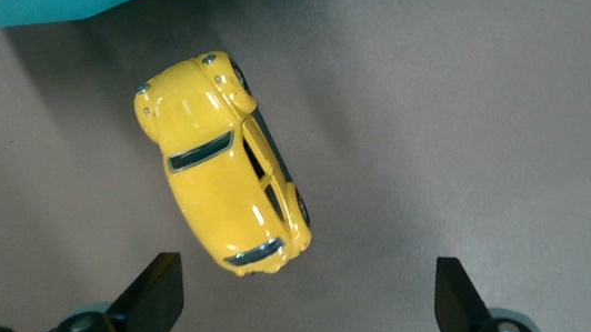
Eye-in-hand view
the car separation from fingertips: 5.2 centimetres
